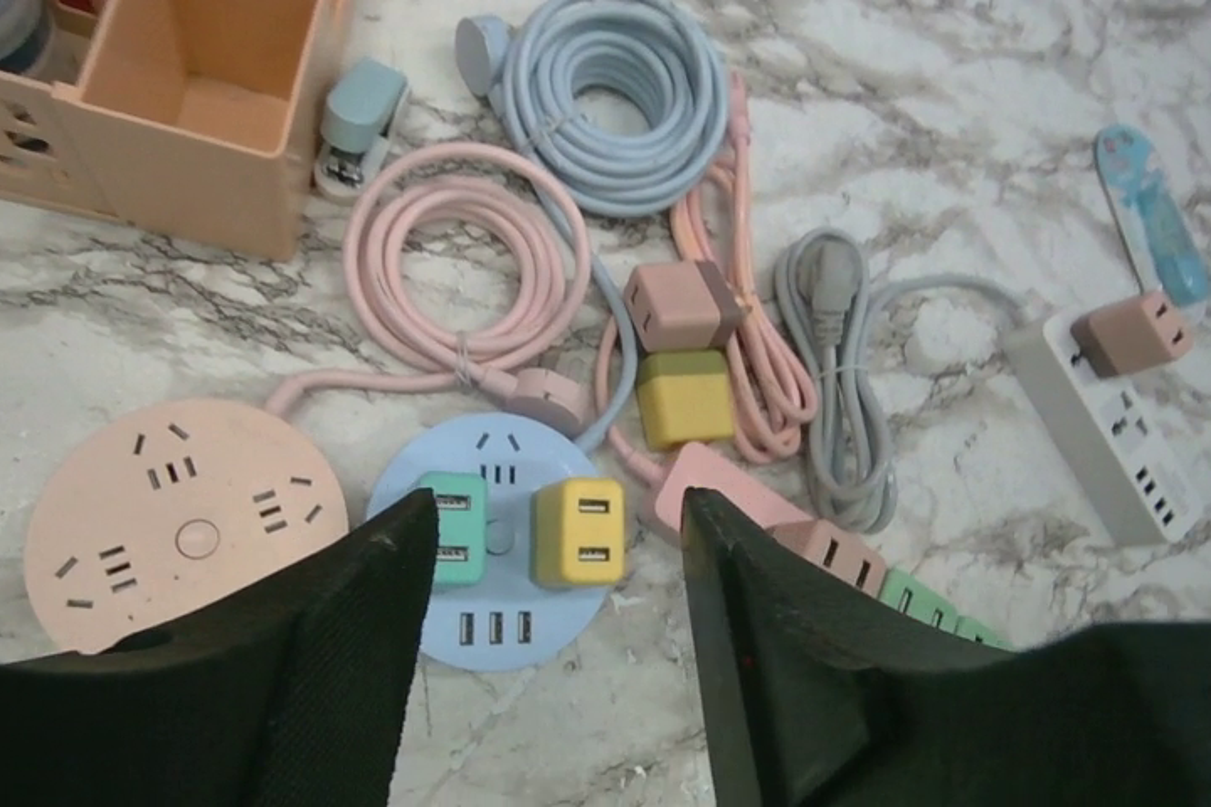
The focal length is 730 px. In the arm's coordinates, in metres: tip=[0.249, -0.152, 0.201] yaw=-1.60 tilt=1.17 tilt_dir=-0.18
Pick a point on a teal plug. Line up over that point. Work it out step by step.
Teal plug: pixel (461, 488)
Spot straight below the gripper: (461, 549)
Offset right in the image ≈ -0.001 m
Offset up in the image ≈ 0.021 m
Image right, in the arm's axes = (cos(yaw), sin(yaw)) = (cos(-1.60), sin(-1.60)) = (-0.029, -1.000)
Image up, in the arm's axes = (-sin(yaw), cos(yaw)) = (1.000, -0.029)
Move = offset right * image right + offset up * image up = -0.001 * (-0.029, -1.000) + 0.021 * (1.000, -0.029) = (0.021, 0.000) m
Goal = tip + move = (0.249, -0.152) + (0.021, 0.000) = (0.270, -0.152) m
Distance to move = sqrt(0.021^2 + 0.000^2) = 0.021 m
Lined up to begin with (within 0.02 m)? 0.021 >= 0.02, so no
